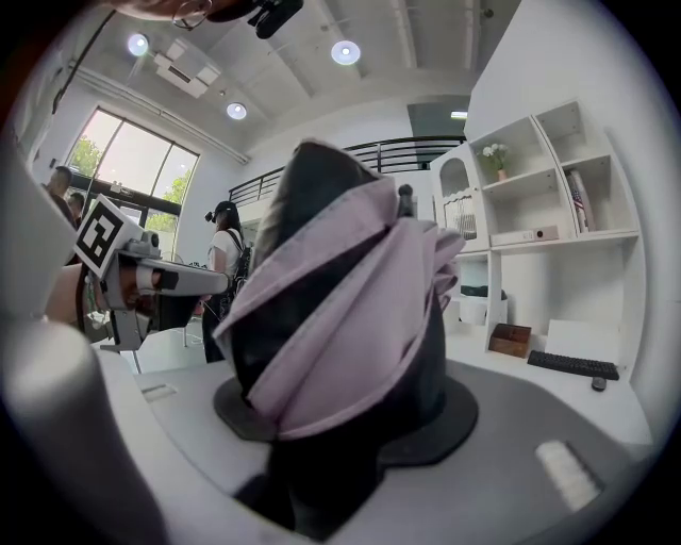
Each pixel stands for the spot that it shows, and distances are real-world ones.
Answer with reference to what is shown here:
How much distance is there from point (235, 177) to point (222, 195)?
0.762 m

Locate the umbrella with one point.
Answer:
[342,298]

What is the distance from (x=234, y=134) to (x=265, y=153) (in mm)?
1572

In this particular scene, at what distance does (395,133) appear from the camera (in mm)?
2499

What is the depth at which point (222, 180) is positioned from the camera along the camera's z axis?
11.942ft

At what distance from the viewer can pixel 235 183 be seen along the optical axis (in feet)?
13.167

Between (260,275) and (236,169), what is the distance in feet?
19.308

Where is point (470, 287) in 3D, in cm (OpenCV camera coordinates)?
(124.1, 19.2, 130.9)

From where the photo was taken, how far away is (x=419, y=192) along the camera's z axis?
211.3cm

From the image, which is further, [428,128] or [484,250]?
[428,128]

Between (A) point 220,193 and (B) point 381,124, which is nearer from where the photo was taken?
(B) point 381,124

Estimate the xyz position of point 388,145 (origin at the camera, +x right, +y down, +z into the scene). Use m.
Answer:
(0.864, -2.286, 2.505)

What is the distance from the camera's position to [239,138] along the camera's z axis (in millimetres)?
3761

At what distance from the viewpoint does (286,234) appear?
6.2 centimetres

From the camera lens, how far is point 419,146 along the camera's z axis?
7.551 feet

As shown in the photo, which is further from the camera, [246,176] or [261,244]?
[246,176]

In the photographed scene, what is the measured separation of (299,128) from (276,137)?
0.777 m

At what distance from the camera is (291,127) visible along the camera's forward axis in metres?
3.392
